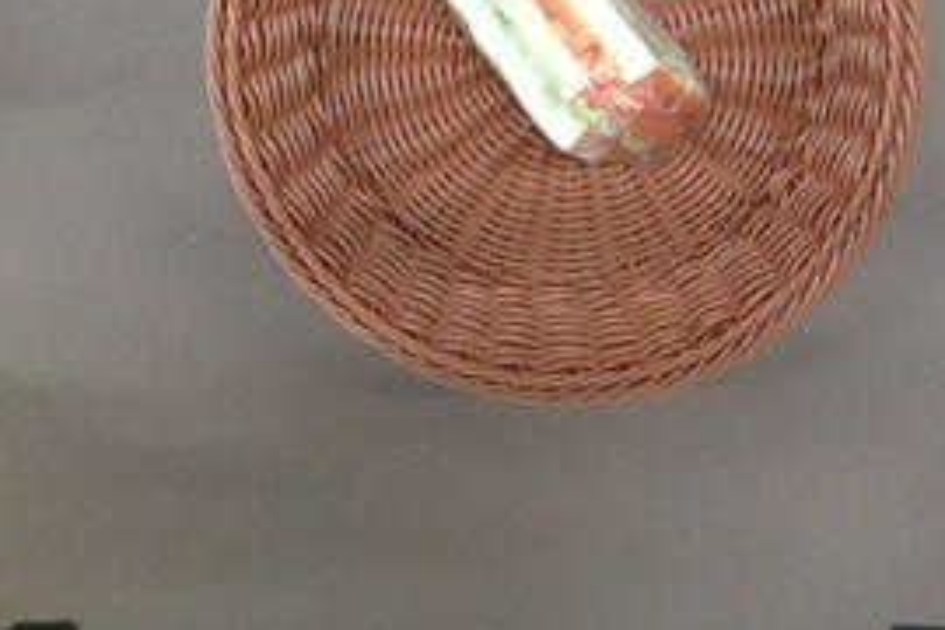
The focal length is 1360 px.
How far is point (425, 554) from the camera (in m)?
0.663
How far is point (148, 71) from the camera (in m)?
0.611
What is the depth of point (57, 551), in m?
0.663
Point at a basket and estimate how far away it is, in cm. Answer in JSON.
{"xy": [561, 271], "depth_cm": 61.7}
